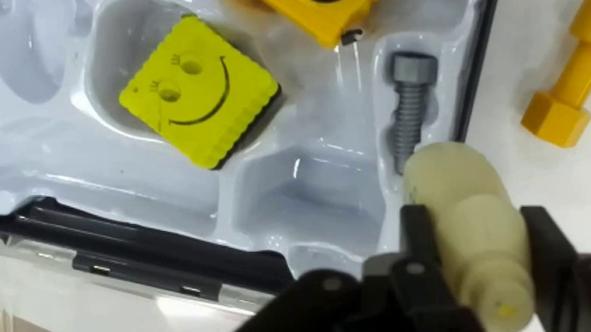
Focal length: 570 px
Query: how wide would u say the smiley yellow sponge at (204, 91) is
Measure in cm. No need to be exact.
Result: Something like 5 cm.
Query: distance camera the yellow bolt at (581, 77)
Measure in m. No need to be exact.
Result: Looks like 0.26 m.
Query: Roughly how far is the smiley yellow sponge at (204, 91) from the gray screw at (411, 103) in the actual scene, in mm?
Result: Around 88 mm.
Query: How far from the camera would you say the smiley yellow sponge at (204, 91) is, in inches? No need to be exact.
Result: 10 in.
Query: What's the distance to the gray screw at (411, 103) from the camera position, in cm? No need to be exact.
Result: Approximately 24 cm.
